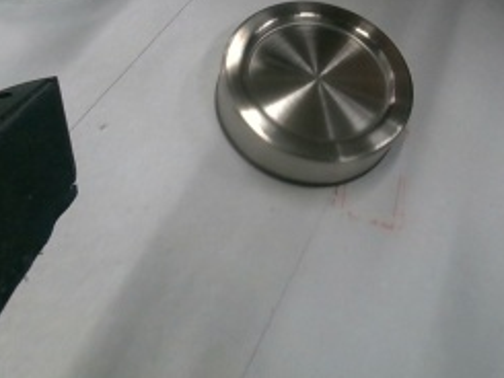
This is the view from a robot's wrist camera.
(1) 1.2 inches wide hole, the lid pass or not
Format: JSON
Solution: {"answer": false}
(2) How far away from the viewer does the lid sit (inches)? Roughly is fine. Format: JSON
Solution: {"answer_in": 6}
